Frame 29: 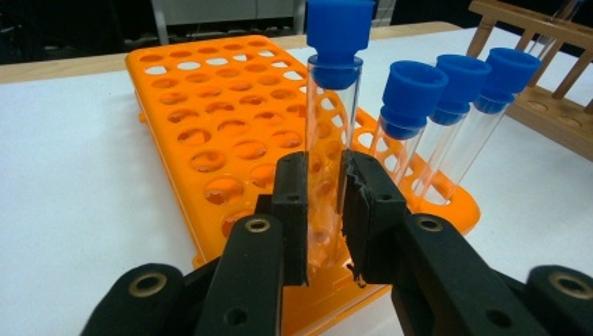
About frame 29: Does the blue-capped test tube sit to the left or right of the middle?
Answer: right
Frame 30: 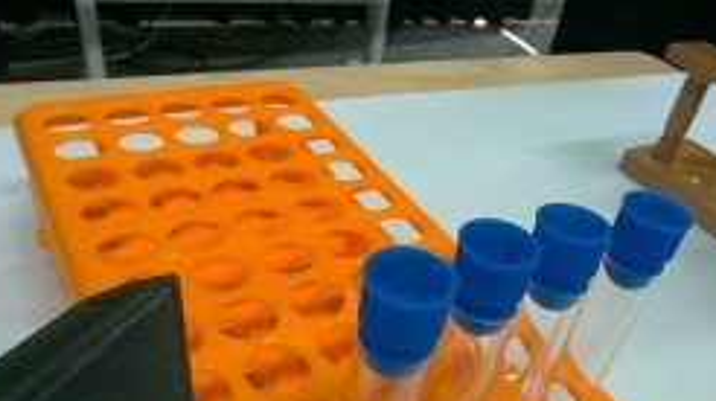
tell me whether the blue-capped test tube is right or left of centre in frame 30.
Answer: right
